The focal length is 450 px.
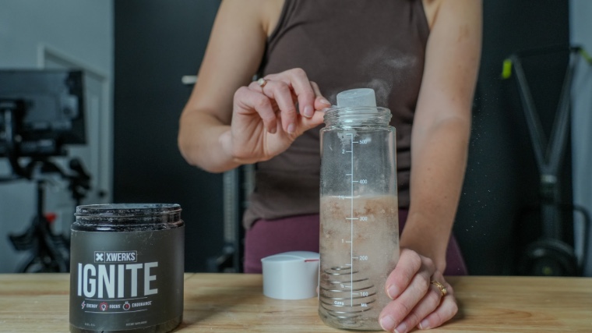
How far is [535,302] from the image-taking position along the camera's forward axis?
542mm

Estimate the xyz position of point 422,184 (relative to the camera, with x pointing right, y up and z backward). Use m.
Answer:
(0.18, -0.03, -0.65)

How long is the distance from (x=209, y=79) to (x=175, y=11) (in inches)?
39.0

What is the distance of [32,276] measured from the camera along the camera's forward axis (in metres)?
0.71

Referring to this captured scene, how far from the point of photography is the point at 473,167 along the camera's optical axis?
2.44 feet

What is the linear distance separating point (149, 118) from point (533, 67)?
133cm

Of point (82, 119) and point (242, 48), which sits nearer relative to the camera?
point (242, 48)

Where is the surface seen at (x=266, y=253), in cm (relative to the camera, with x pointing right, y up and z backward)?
(-6, -16, -85)

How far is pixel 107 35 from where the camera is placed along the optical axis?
2.82 metres

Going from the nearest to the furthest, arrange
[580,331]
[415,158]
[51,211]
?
[580,331]
[415,158]
[51,211]

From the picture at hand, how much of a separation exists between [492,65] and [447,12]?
0.92ft

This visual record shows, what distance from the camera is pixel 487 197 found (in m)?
0.75

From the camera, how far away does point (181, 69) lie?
1.72m

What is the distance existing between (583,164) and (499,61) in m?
0.77

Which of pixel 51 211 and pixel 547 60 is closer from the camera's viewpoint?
pixel 547 60

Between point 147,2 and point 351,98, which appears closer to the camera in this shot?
point 351,98

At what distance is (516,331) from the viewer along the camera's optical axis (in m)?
0.43

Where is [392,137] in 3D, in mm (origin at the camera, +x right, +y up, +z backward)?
(99, 29, -460)

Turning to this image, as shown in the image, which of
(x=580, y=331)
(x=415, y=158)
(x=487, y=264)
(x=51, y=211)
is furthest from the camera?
(x=51, y=211)

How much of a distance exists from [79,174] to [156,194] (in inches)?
33.0

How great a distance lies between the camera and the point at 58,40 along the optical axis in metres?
2.75

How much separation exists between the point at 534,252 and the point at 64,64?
110 inches

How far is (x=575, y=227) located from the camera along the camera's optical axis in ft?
5.70
